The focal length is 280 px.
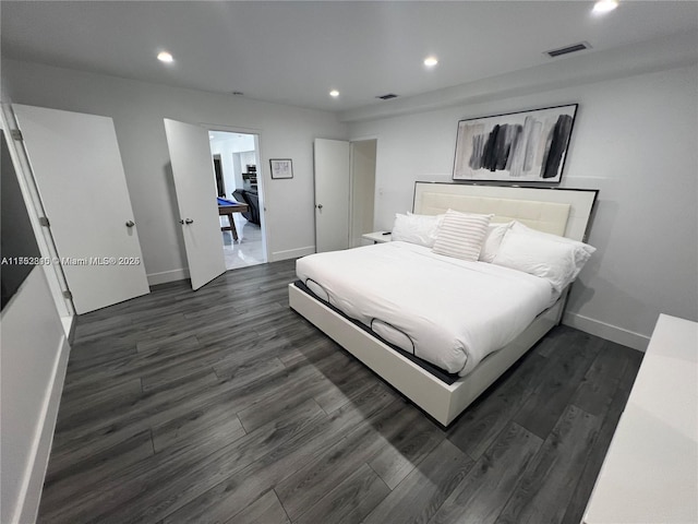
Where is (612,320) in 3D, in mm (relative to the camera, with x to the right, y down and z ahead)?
(2424, 537, 2574)

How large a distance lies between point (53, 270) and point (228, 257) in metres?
2.42

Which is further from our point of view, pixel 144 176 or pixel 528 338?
pixel 144 176

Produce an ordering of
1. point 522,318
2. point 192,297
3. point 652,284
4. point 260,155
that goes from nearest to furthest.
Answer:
point 522,318, point 652,284, point 192,297, point 260,155

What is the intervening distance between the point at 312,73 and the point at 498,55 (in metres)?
1.72

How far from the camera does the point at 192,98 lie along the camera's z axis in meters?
3.54

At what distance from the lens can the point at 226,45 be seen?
2.25 m

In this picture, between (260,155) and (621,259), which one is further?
(260,155)

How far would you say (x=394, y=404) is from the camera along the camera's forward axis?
184cm

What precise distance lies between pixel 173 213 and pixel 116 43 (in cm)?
191

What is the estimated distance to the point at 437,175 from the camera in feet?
12.2

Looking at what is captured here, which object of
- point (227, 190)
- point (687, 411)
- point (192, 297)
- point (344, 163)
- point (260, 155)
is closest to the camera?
point (687, 411)

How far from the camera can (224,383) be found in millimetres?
2008

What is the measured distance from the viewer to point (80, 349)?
236 cm

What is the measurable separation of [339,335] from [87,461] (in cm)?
161

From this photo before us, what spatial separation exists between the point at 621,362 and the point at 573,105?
225 centimetres

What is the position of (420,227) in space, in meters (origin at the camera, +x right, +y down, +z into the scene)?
(0.86, -0.41, 3.37)

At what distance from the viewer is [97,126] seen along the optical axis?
9.39ft

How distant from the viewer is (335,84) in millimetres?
3217

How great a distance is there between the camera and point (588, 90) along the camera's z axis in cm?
246

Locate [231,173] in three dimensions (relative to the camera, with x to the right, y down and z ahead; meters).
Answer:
(-3.99, -3.02, 9.51)

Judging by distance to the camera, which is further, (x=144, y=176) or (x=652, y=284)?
(x=144, y=176)

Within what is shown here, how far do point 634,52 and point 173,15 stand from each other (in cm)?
328
